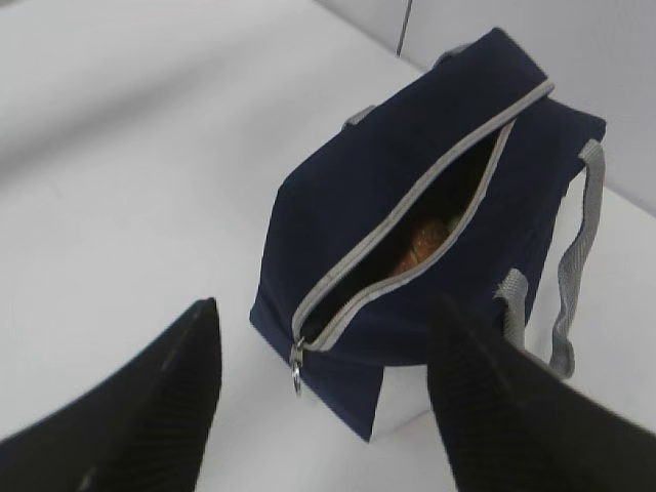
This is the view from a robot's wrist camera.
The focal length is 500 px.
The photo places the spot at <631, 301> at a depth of 453 mm.
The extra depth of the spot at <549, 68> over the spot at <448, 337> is 426 mm.
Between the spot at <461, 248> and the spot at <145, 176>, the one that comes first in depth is the spot at <461, 248>.
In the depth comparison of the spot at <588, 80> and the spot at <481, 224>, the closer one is the spot at <481, 224>.
